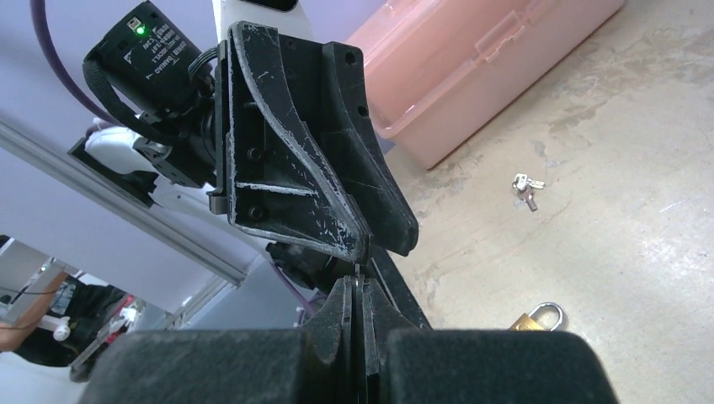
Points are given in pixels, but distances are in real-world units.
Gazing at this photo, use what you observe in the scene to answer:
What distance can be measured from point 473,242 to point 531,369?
0.461 meters

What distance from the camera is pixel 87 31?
0.574 metres

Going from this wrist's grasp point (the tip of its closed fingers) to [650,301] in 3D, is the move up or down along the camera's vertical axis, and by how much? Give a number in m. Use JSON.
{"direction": "down", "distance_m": 0.055}

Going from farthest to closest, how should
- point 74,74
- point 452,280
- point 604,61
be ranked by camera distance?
point 74,74, point 604,61, point 452,280

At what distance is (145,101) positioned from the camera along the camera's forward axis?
225 mm

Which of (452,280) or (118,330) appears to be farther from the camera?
(118,330)

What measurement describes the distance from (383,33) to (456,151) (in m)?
0.219

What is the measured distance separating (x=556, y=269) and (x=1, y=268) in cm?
122.7

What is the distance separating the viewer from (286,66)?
0.608ft

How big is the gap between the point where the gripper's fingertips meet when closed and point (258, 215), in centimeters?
6.5

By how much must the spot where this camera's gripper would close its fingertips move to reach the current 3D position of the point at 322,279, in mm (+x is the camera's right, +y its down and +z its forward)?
(-55, 72, 353)

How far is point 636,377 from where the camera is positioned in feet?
0.942

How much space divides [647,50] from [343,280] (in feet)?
1.857

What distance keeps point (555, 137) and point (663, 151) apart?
129mm

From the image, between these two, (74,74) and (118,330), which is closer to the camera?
(74,74)

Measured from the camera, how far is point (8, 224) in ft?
2.595

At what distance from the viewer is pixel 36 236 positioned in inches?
32.38

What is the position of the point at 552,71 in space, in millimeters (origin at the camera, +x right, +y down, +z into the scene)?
(298, -214, 572)

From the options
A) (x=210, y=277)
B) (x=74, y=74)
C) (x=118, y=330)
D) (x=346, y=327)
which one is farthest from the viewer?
(x=118, y=330)

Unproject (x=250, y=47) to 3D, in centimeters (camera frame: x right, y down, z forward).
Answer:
(-5.2, -7.3, 16.6)

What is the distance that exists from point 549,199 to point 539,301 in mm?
131

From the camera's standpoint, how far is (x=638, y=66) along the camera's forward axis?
0.470 m

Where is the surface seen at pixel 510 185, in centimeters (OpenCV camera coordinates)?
(19.7, -2.9, 49.0)

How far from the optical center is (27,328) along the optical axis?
1.063m

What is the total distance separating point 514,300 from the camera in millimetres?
392

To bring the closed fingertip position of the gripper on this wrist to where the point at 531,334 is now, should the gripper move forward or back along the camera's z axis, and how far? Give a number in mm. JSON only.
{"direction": "back", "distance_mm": 114}

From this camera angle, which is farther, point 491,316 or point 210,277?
point 210,277
